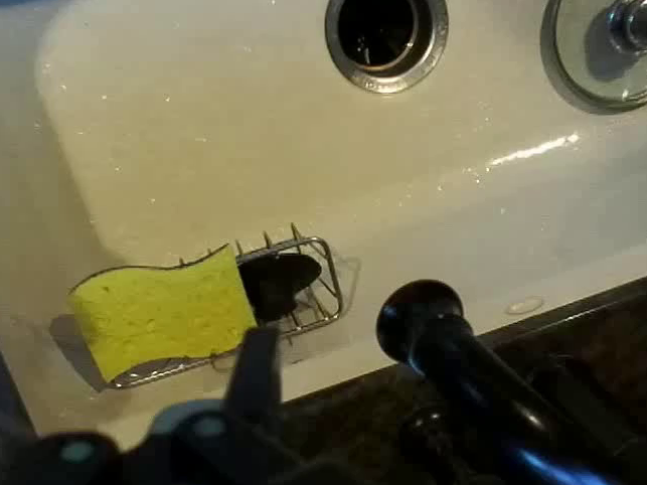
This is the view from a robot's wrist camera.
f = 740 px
What distance is the dark faucet seen at column 483, row 369 from the camera at (inches)?
9.3
Say how far the spot at column 229, row 37 is from the dark faucet seen at column 483, row 369. [inches]
18.4
Guess how far the spot at column 370, row 434 is from the lens. [inches]
20.2
Does the camera see the spot at column 486, row 327 at a greater distance than the spot at column 214, row 146? (yes/no)
No
What is the distance between the camera and the spot at column 229, row 37 (inches)?
24.9
Tell me the distance between the camera and the spot at column 456, row 14. [inches]
26.4
Distance from the spot at column 456, row 14 to the spot at column 486, row 327 (inches)?
11.9
How far are the spot at column 606, row 21 and the spot at column 370, row 434 from each other (inches)?
17.4
